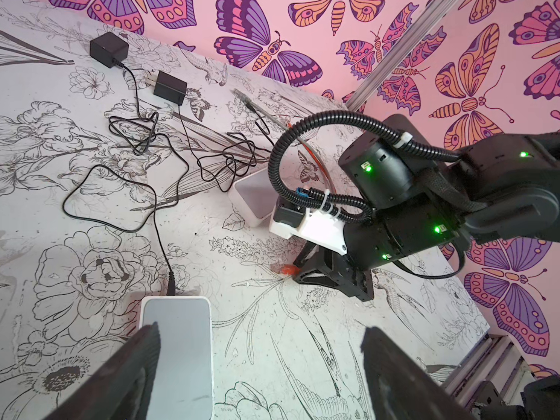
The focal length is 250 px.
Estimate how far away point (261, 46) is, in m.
0.627
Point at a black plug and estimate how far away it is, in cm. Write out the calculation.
Pixel: (107, 47)
Opposite edges: (100, 62), (117, 36)
Size in pixels = √((117 - 100)² + (62 - 36)²) = 31 px
True size ≈ 5.1 cm
Distance from the camera = focal length · true size / size in pixels = 250 · 5.1 / 31 = 41.1 cm
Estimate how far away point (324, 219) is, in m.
0.284
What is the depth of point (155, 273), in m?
0.281
